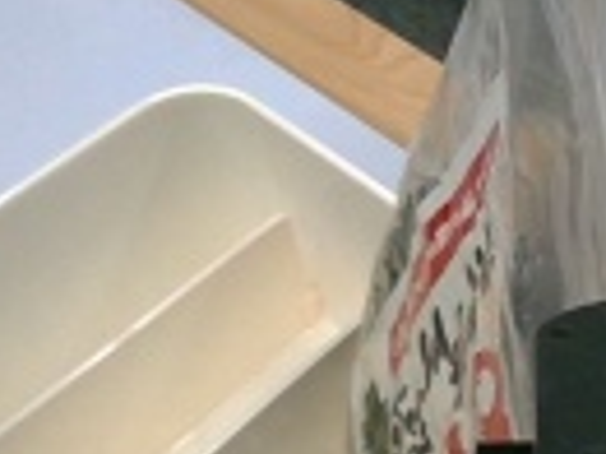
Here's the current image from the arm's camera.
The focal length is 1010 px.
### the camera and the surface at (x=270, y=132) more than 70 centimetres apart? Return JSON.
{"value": false}

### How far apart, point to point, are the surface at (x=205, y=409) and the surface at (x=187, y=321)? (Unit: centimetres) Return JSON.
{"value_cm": 4.5}

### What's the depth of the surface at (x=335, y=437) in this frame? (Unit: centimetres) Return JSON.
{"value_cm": 31.4}

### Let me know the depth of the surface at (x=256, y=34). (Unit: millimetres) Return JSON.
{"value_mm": 503}

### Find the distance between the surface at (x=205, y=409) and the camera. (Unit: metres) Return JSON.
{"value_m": 0.349}

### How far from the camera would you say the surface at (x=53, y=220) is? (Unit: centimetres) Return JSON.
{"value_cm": 31.8}

